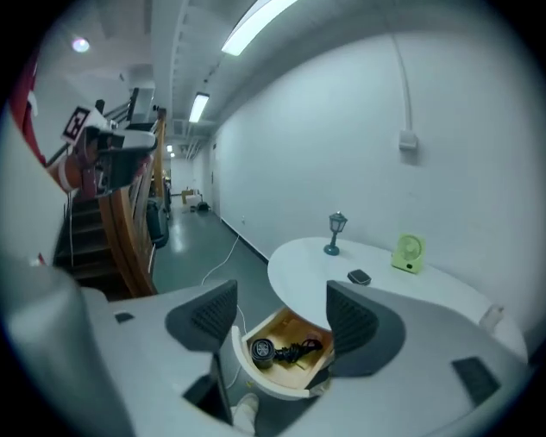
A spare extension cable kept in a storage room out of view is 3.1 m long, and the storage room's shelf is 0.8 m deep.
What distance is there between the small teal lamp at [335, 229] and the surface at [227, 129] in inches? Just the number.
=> 106.1
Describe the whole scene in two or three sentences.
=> A long corridor with a pale wall and ceiling lights stretches into the background, with a staircase on the left. In the foreground, a white table with a rounded edge holds a few small objects, and its drawer is open with a black item and cord inside. The gripper's jaws are visible at the bottom of the view.
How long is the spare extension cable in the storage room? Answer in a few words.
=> 3.1 m long
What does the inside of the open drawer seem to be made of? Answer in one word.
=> Wood
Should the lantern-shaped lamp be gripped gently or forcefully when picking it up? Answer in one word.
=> Gently
